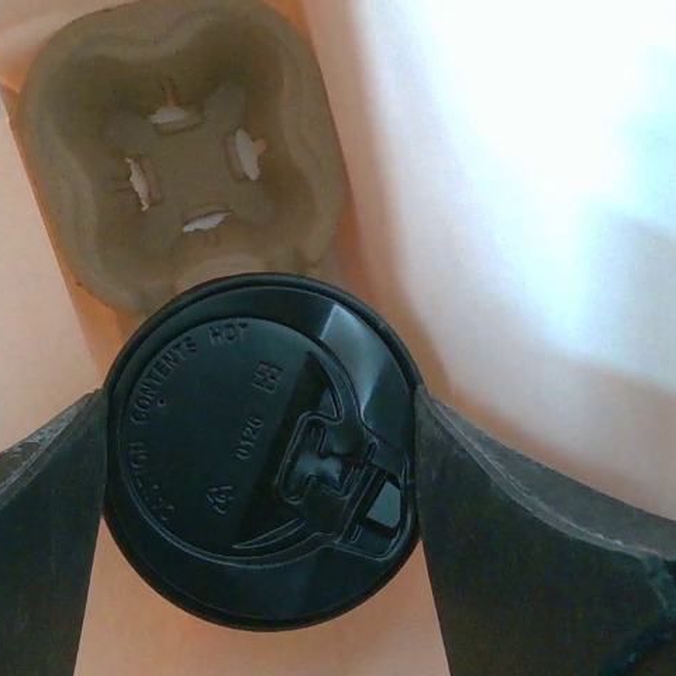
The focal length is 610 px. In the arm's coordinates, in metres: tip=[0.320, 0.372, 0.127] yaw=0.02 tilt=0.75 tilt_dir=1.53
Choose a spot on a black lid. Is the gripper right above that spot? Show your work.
Black lid: at (261, 517)
Going straight down, the gripper lands at: (260, 399)
Error right in the picture ≈ -0.001 m
Error up in the picture ≈ -0.027 m
Picture right, in the arm's axes = (cos(yaw), sin(yaw)) = (cos(0.02), sin(0.02)) = (1.000, 0.020)
Picture up, in the arm's axes = (-sin(yaw), cos(yaw)) = (-0.020, 1.000)
Move = error right * picture right + error up * picture up = -0.001 * (1.000, 0.020) + (-0.027) * (-0.020, 1.000) = (0.000, -0.027) m
Target = tip + move = (0.320, 0.372) + (0.000, -0.027) = (0.320, 0.345) m
Distance to move = sqrt(0.000^2 + (-0.027)^2) = 0.027 m
Lined up (within 0.02 m)? 0.027 >= 0.02, so no
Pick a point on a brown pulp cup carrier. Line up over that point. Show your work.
Brown pulp cup carrier: at (173, 134)
Going straight down, the gripper lands at: (260, 399)
Error right in the picture ≈ -0.026 m
Error up in the picture ≈ 0.077 m
Picture right, in the arm's axes = (cos(yaw), sin(yaw)) = (cos(0.02), sin(0.02)) = (1.000, 0.020)
Picture up, in the arm's axes = (-sin(yaw), cos(yaw)) = (-0.020, 1.000)
Move = error right * picture right + error up * picture up = -0.026 * (1.000, 0.020) + 0.077 * (-0.020, 1.000) = (-0.028, 0.076) m
Target = tip + move = (0.320, 0.372) + (-0.028, 0.076) = (0.292, 0.448) m
Distance to move = sqrt((-0.028)^2 + 0.076^2) = 0.081 m
Already lined up (within 0.02 m)? 0.081 >= 0.02, so no
